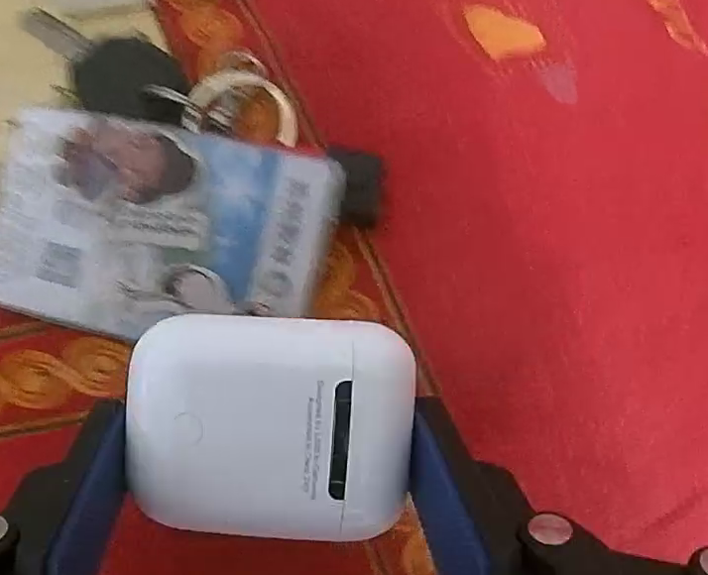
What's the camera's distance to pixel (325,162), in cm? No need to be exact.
About 15 cm

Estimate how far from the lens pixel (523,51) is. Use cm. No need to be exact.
About 19 cm

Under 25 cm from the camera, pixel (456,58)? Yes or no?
Yes

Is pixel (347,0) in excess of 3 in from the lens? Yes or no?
Yes

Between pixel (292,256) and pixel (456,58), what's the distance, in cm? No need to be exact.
About 9 cm

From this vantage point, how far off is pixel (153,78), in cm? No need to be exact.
About 16 cm

